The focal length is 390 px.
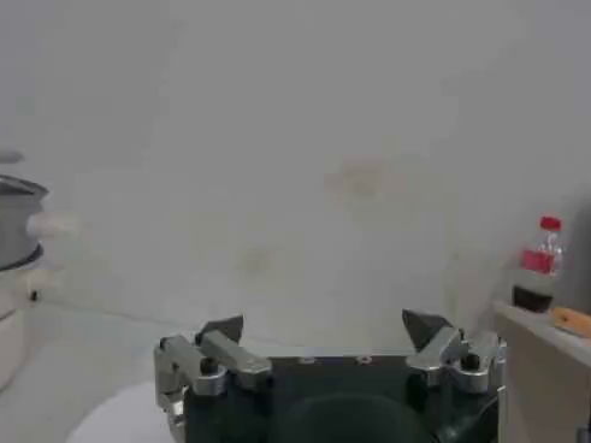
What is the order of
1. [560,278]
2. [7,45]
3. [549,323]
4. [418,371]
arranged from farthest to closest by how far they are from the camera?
[560,278]
[7,45]
[549,323]
[418,371]

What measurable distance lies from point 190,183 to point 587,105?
0.740 m

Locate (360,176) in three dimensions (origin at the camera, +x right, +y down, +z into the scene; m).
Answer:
(0.116, -0.080, 0.700)

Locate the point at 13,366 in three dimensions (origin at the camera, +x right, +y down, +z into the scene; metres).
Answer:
(-0.322, 0.166, 0.451)

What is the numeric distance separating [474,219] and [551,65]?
309mm

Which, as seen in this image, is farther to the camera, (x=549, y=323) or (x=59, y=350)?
(x=549, y=323)

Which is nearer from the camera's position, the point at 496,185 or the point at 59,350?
the point at 59,350

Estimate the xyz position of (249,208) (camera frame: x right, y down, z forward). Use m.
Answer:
(-0.080, -0.022, 0.698)

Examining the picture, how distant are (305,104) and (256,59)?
4.31 inches

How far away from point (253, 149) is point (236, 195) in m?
0.085

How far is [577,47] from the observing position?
0.692 m

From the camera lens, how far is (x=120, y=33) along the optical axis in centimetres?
66.0

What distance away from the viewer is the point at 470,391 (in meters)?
0.126

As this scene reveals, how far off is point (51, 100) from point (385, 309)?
27.28 inches

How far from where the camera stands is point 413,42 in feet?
2.221

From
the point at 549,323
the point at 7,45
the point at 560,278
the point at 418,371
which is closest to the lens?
the point at 418,371

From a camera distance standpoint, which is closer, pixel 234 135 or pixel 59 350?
pixel 59 350

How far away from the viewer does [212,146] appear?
0.685m

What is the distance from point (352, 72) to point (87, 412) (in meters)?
0.621

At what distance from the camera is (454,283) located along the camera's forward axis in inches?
28.84

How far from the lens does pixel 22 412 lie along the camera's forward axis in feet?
1.359

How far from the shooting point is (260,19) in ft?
2.173

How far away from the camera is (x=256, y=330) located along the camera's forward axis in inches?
28.24
